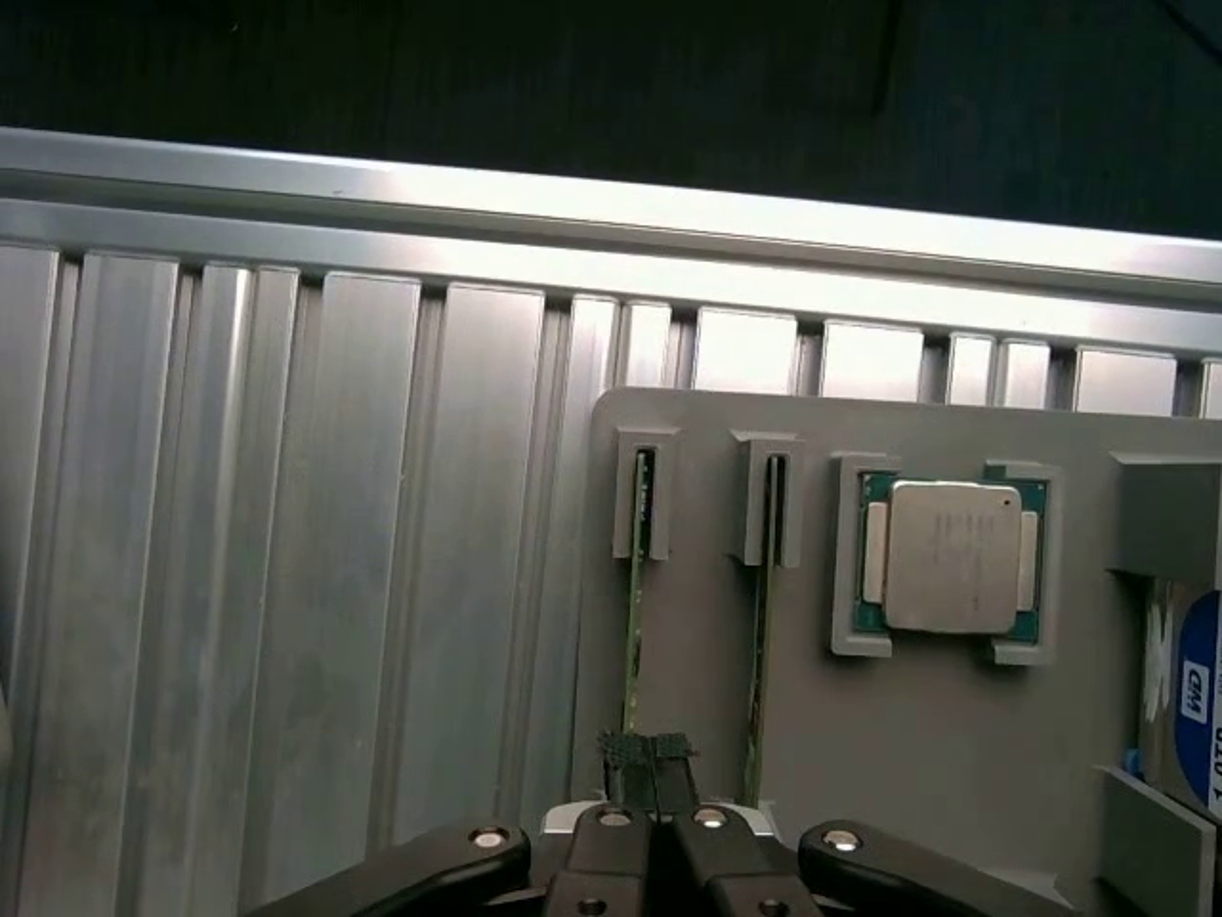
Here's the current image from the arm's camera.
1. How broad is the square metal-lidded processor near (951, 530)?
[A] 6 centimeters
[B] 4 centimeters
B
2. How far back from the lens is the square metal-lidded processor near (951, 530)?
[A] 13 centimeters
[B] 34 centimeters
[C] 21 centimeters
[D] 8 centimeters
C
